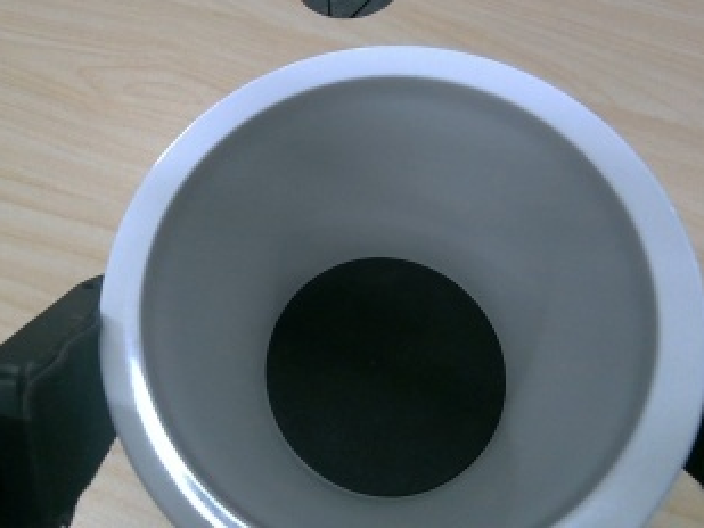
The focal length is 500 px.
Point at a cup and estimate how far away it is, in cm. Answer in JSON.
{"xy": [397, 324], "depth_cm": 12.8}
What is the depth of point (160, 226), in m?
0.076
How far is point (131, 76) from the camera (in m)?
0.217
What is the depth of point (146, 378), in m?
0.068
